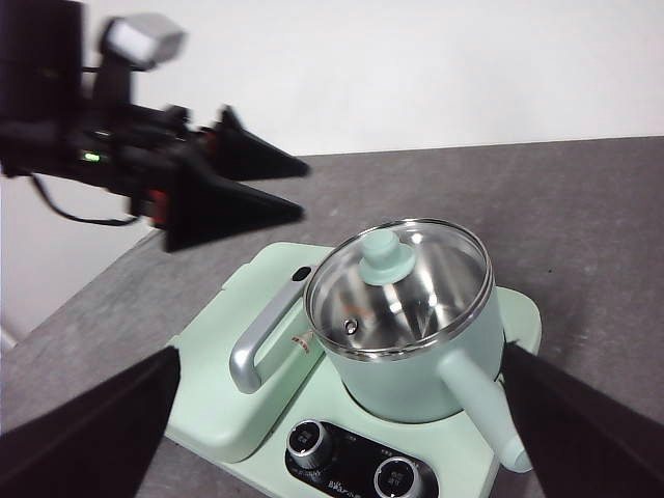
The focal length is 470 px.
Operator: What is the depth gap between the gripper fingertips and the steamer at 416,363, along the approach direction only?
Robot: 17.8 cm.
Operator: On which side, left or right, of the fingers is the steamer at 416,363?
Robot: Right.
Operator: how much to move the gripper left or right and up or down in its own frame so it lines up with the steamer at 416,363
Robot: 5.4 cm right, then 12.7 cm down.
